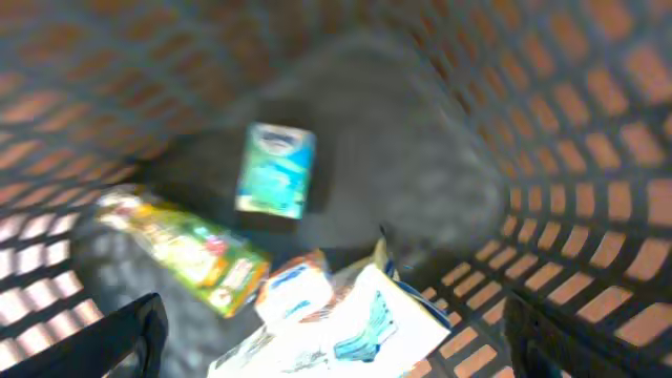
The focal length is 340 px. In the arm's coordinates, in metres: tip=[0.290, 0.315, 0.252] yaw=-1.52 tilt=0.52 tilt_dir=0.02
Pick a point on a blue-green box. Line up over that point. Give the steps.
Blue-green box: pixel (275, 171)
Going straight down, the gripper lands at: (330, 241)
Gap right in the image ~ -0.051 m
Gap up in the image ~ 0.065 m
Image right, in the arm's axes = (cos(yaw), sin(yaw)) = (cos(-1.52), sin(-1.52)) = (0.051, -0.999)
Image up, in the arm's axes = (-sin(yaw), cos(yaw)) = (0.999, 0.051)
Move = gap right * image right + gap up * image up = -0.051 * (0.051, -0.999) + 0.065 * (0.999, 0.051) = (0.062, 0.054) m
Goal = tip + move = (0.290, 0.315) + (0.062, 0.054) = (0.352, 0.369) m
Length of the move = sqrt(0.062**2 + 0.054**2) = 0.082 m
Lined up before moving (within 0.02 m)? 0.082 >= 0.02, so no
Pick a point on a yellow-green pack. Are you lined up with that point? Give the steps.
Yellow-green pack: pixel (189, 252)
Going straight down, the gripper lands at: (330, 241)
Gap right in the image ~ -0.120 m
Gap up in the image ~ -0.008 m
Image right, in the arm's axes = (cos(yaw), sin(yaw)) = (cos(-1.52), sin(-1.52)) = (0.051, -0.999)
Image up, in the arm's axes = (-sin(yaw), cos(yaw)) = (0.999, 0.051)
Move = gap right * image right + gap up * image up = -0.120 * (0.051, -0.999) + (-0.008) * (0.999, 0.051) = (-0.014, 0.119) m
Goal = tip + move = (0.290, 0.315) + (-0.014, 0.119) = (0.276, 0.434) m
Length of the move = sqrt((-0.014)**2 + 0.119**2) = 0.120 m
Lined up (within 0.02 m)? 0.120 >= 0.02, so no
